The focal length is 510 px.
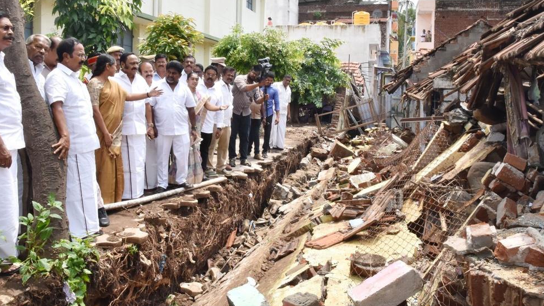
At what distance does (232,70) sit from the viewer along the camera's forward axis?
9211 mm

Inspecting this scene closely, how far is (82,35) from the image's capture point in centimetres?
690

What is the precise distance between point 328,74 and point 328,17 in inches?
815

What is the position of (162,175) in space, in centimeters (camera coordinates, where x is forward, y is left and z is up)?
(712, 153, -31)

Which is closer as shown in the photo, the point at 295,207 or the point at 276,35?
the point at 295,207

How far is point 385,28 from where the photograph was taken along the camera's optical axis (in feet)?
114

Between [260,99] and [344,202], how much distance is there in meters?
3.49

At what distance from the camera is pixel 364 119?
2047cm

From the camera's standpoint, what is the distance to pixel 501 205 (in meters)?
5.18

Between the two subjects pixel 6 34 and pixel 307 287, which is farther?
pixel 307 287

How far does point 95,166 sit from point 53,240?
1051 millimetres

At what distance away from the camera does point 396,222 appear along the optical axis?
6.44 meters

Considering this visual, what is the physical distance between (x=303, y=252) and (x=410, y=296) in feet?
6.80

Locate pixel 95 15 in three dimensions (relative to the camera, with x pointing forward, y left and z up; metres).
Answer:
(6.94, 2.41, 1.87)

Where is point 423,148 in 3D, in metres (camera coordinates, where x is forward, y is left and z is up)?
(9.75, -2.89, 0.10)

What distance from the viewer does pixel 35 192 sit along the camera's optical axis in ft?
13.8

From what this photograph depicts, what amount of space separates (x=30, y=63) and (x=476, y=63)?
17.4 ft

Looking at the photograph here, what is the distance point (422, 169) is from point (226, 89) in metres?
3.70

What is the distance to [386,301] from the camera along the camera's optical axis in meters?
4.12

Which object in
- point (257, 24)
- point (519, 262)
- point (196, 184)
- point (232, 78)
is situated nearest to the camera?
point (519, 262)

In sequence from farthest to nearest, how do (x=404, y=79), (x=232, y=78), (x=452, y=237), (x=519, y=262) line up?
(x=404, y=79) > (x=232, y=78) > (x=452, y=237) > (x=519, y=262)

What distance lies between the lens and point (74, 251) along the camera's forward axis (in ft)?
13.9

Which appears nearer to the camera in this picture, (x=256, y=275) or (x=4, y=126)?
(x=4, y=126)
